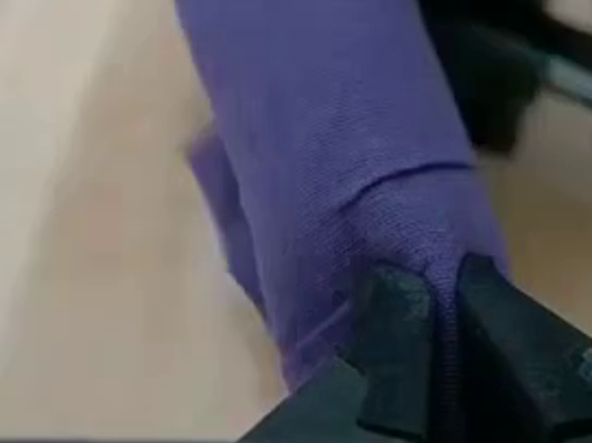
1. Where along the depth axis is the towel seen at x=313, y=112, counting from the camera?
0.115 metres
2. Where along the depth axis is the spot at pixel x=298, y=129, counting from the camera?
0.116 metres
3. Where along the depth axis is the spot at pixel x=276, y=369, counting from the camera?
0.199 metres
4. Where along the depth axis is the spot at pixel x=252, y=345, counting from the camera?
0.204 metres
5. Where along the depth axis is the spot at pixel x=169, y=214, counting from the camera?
0.234 metres
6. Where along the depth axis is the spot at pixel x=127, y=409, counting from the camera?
0.197 metres
